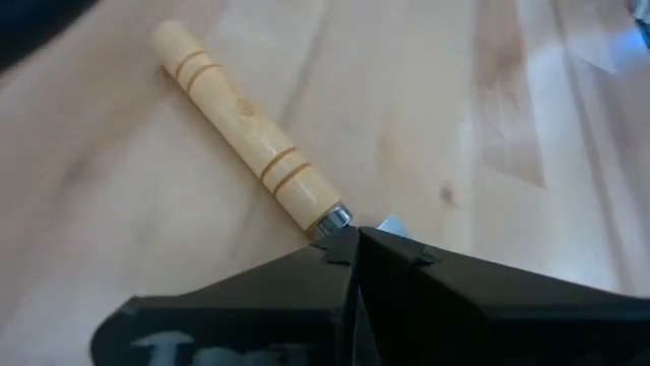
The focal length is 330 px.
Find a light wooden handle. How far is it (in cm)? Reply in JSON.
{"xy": [306, 193], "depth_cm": 10.8}
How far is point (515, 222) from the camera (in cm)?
15.0
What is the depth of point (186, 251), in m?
0.103
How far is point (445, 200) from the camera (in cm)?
14.3
